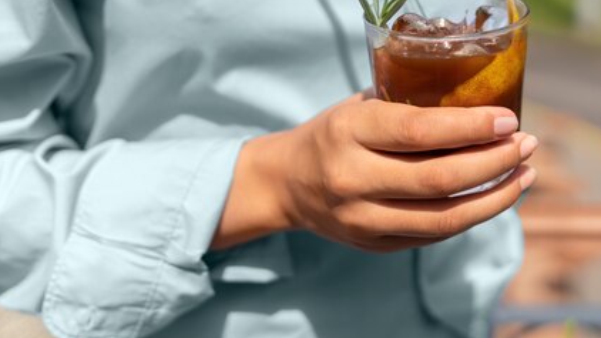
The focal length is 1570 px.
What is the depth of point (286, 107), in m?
0.868
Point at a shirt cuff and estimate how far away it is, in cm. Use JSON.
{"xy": [140, 240], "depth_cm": 80.1}
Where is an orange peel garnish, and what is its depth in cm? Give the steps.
Location: (494, 70)
Edge pixels: (467, 106), (523, 29)
Size in pixels = √((523 - 467)² + (106 - 29)²) = 95 px
Actual size ≈ 4.8 cm
Distance from the camera = focal length · actual size / size in pixels = 1570 · 4.8 / 95 = 79.3 cm
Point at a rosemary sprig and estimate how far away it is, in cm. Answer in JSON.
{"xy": [376, 4], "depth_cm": 79.5}
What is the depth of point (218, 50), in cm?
83.3
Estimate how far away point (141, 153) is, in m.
0.814
